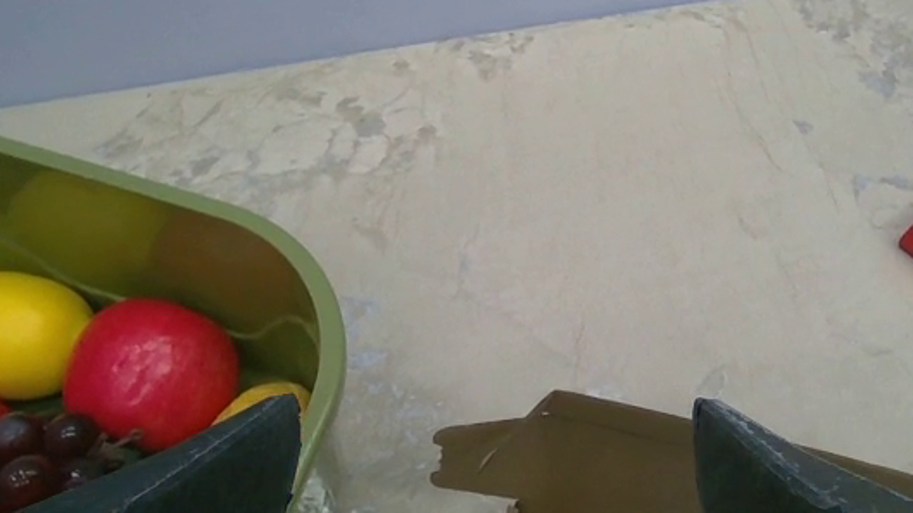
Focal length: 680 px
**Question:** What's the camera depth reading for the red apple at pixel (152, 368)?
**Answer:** The red apple at pixel (152, 368) appears at a camera distance of 31.1 centimetres.

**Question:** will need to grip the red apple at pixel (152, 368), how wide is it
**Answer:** The span of the red apple at pixel (152, 368) from edge to edge is 7.4 centimetres.

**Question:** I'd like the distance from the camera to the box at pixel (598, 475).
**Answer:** Relative to the camera, the box at pixel (598, 475) sits at a depth of 31.2 centimetres.

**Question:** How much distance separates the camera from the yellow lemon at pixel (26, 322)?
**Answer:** The camera is separated from the yellow lemon at pixel (26, 322) by 33.4 centimetres.

